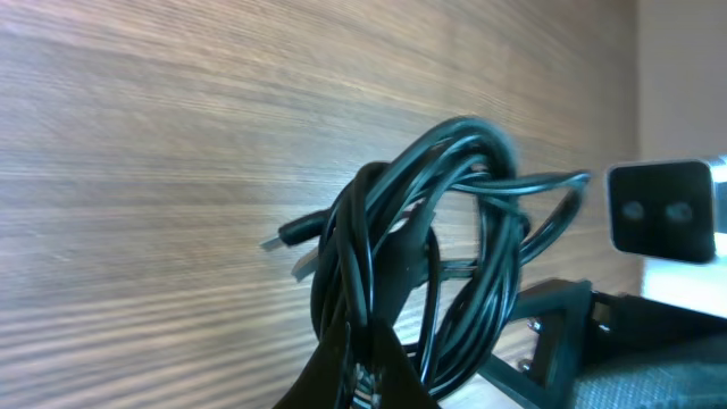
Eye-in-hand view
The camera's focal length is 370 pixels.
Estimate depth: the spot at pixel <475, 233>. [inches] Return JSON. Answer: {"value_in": 15}
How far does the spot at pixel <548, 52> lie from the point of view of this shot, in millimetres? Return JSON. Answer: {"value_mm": 472}
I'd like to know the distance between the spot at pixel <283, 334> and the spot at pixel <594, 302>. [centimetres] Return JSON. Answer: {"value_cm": 18}
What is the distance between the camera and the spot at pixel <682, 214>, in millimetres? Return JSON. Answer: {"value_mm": 143}
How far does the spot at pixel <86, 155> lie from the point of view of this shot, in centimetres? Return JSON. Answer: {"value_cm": 18}
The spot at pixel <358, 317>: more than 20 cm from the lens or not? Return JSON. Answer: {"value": false}
